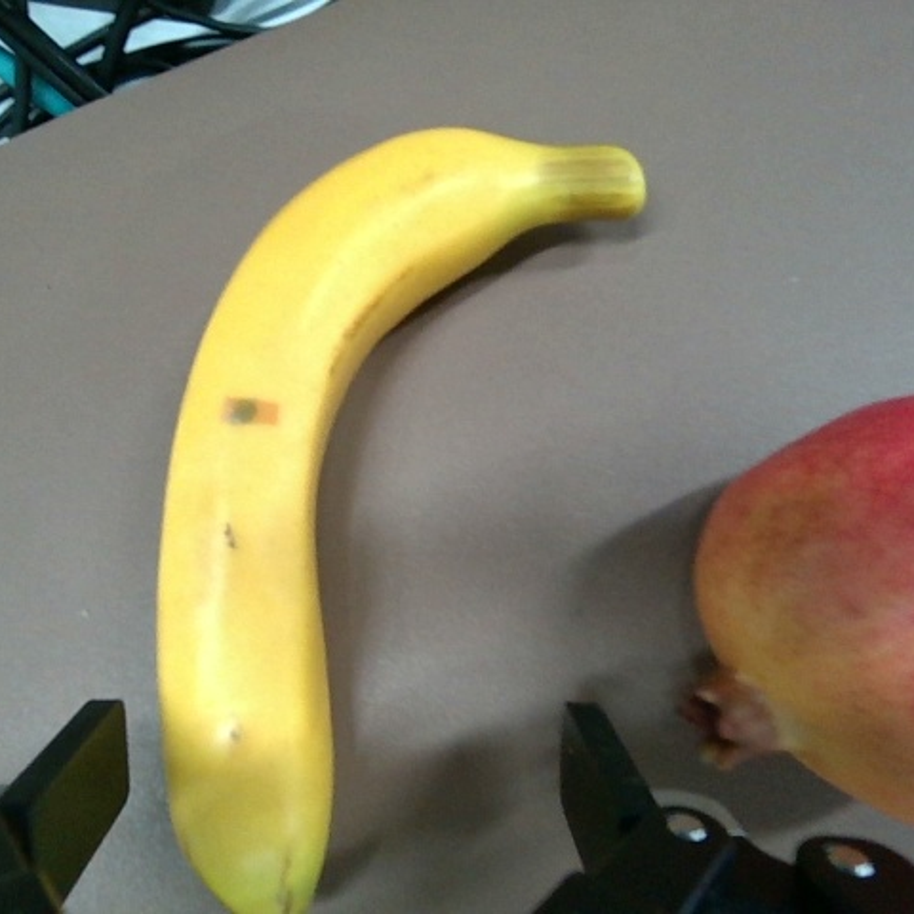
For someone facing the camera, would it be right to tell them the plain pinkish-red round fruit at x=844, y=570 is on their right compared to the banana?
no

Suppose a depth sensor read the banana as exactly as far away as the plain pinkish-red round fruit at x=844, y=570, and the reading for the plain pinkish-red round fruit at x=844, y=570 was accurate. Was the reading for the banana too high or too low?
too low

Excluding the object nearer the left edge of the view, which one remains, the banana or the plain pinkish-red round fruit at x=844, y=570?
the plain pinkish-red round fruit

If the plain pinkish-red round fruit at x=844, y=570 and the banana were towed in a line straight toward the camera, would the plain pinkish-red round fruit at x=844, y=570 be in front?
yes

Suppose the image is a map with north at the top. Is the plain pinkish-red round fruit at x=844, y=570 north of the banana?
no

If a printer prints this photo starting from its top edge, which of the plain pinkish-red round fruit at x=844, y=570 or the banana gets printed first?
the banana

